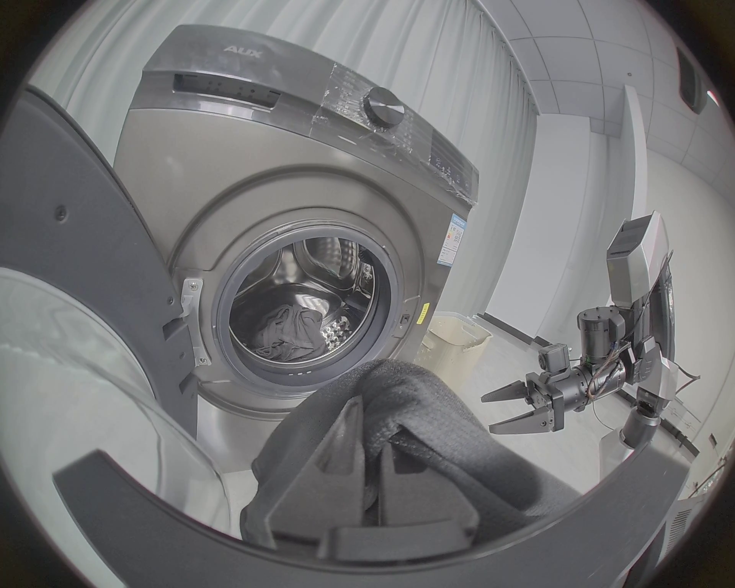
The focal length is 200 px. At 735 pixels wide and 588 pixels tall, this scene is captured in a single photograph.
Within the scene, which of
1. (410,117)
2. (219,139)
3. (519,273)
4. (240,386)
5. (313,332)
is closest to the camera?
(219,139)

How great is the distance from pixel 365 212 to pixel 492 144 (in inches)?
65.30

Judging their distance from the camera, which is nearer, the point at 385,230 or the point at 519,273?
the point at 385,230

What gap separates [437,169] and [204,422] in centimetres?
59.6

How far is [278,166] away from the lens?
7.31 inches

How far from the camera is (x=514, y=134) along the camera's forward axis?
1.266 meters

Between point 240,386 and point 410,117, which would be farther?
point 240,386

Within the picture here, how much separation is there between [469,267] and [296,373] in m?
1.622

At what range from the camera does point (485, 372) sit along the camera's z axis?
3.740 ft

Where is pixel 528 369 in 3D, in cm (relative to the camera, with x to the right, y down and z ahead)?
(132.7, 62.6, 127.8)

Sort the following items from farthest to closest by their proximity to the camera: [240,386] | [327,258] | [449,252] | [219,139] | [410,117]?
1. [327,258]
2. [449,252]
3. [240,386]
4. [410,117]
5. [219,139]

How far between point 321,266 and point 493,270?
2.061m

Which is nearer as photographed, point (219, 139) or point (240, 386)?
point (219, 139)

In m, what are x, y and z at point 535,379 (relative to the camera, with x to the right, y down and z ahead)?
(0.236, 0.120, 0.211)

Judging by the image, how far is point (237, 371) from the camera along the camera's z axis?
263 mm

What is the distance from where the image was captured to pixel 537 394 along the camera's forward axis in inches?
8.13

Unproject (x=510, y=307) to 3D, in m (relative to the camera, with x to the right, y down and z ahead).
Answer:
(1.721, 0.174, 2.046)

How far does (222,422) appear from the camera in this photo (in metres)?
0.272

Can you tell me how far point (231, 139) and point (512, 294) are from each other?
2.657m

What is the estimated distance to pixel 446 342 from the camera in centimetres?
64.6

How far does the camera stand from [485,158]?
1.150m

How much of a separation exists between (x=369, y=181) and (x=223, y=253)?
0.683 ft

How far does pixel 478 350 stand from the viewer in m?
0.791
